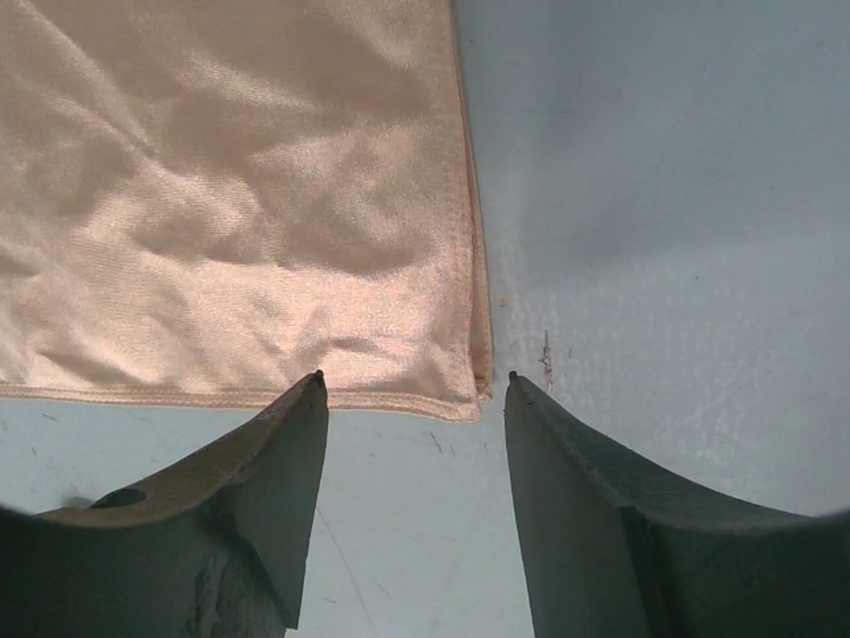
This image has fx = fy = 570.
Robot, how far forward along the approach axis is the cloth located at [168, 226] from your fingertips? roughly 5.7 centimetres
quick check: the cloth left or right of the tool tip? left
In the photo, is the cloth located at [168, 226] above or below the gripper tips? above
